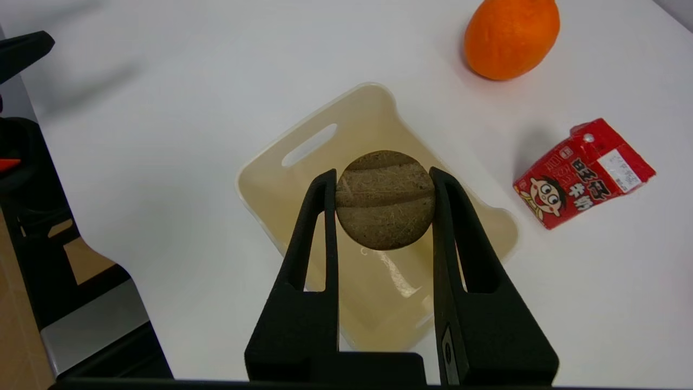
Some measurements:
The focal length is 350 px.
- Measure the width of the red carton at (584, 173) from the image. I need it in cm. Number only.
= 4.7
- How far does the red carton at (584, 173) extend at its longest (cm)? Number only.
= 8.7
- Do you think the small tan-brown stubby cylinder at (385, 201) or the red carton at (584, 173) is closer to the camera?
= small tan-brown stubby cylinder
